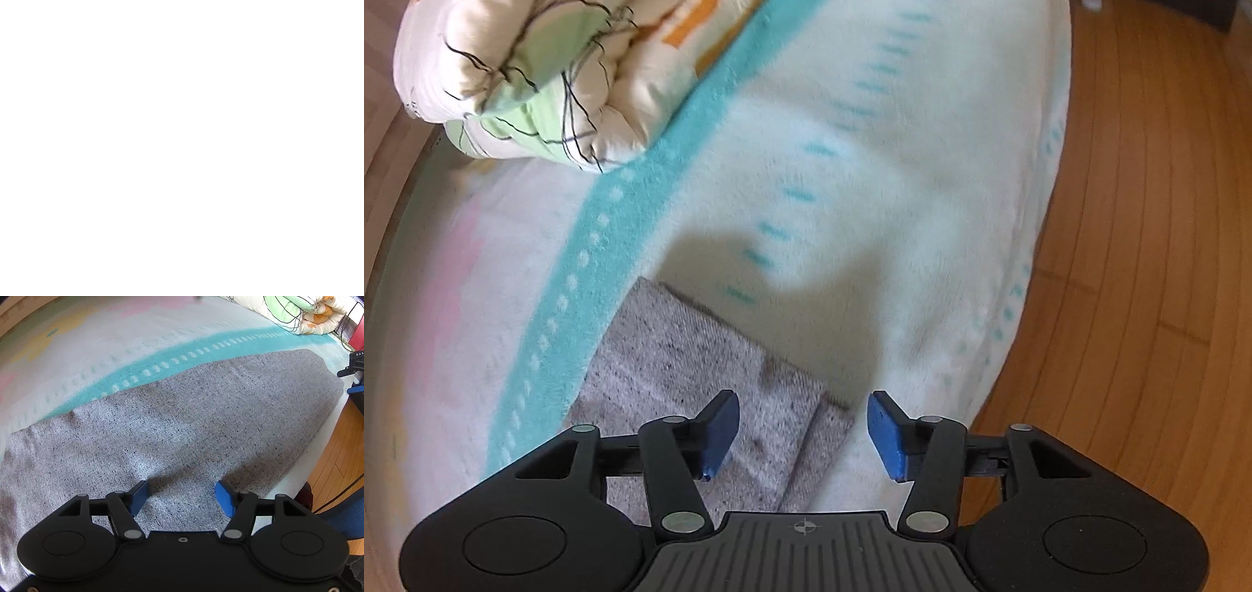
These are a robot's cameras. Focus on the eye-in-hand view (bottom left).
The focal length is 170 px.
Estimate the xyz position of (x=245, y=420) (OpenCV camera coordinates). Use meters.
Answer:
(0.075, -0.035, 0.194)

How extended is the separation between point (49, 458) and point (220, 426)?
0.686ft

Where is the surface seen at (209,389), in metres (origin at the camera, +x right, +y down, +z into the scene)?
(0.033, -0.078, 0.212)

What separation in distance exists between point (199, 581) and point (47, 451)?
8.55 inches

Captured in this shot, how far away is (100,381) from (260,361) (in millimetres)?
268

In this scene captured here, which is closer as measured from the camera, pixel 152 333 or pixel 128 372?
pixel 128 372

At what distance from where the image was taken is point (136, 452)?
17.2 centimetres

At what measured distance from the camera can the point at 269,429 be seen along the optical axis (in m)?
0.19

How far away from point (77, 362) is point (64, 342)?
0.15 metres

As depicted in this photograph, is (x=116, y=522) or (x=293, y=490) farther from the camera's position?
(x=293, y=490)

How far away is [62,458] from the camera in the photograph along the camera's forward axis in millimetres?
163

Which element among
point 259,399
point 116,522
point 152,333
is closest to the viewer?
point 116,522

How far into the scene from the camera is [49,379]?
0.766ft

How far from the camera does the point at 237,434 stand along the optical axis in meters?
0.18

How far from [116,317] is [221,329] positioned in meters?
0.28

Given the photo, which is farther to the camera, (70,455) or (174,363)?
(174,363)

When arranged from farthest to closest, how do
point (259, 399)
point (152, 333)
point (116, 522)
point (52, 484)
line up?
point (152, 333), point (259, 399), point (52, 484), point (116, 522)

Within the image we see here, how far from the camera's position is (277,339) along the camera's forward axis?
30.9 centimetres

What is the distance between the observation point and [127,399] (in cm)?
19.8

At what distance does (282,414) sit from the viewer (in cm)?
20.2

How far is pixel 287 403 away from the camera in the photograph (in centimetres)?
21.2

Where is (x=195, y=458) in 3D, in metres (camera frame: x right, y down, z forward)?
(0.012, 0.009, 0.171)

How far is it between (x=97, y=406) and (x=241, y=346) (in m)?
0.28
